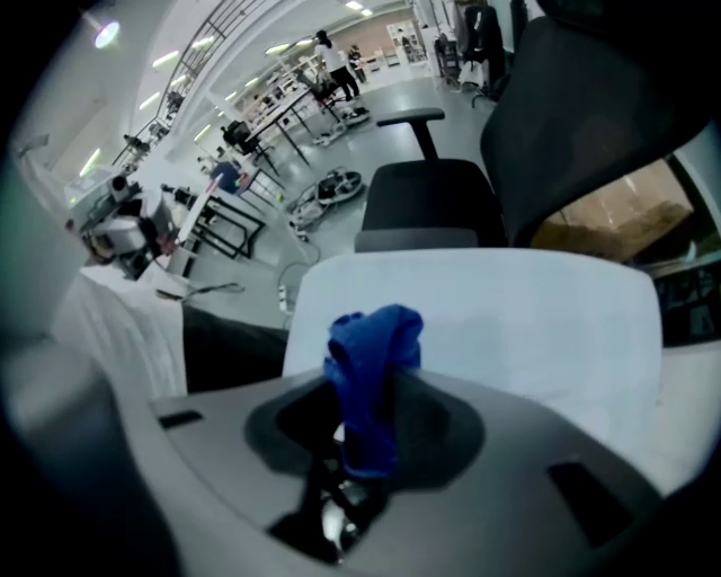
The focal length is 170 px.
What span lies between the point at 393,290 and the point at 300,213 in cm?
150.8

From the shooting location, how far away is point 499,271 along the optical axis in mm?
168

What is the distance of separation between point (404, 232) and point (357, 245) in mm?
97

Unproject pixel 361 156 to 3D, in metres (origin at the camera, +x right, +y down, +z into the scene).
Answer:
(-0.041, -1.317, 1.547)

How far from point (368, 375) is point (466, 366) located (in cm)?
12.6

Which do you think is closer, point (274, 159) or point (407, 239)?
point (407, 239)

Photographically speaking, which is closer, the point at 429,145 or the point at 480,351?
the point at 480,351

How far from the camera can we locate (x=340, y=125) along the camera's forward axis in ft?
5.882

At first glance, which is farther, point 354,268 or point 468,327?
point 354,268

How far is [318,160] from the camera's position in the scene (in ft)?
5.993

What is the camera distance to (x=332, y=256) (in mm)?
1221

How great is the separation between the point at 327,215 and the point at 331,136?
1.440 m

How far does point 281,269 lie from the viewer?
138.9 centimetres

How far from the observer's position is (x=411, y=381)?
0.267 feet

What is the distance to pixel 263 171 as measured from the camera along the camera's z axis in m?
1.631

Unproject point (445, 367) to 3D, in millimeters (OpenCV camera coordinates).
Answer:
(86, 92, 160)

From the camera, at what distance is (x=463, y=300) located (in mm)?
176

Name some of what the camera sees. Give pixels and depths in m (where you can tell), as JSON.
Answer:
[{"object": "worktop", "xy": [540, 328]}, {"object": "blue cloth", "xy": [371, 348], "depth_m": 0.094}]
